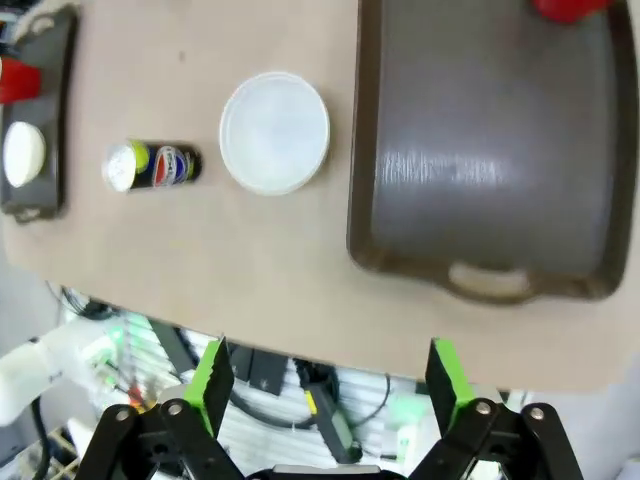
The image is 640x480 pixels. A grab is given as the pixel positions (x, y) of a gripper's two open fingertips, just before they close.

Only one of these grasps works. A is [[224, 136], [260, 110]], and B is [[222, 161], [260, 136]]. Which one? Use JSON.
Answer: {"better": "B", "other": "slips"}

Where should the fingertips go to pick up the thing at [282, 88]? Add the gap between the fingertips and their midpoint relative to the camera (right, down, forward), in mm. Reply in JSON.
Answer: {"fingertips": [[290, 99], [296, 69]], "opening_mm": 32, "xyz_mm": [-27, -164, 339]}

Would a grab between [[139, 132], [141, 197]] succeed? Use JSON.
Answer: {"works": true}

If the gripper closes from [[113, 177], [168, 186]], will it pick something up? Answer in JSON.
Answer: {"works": true}

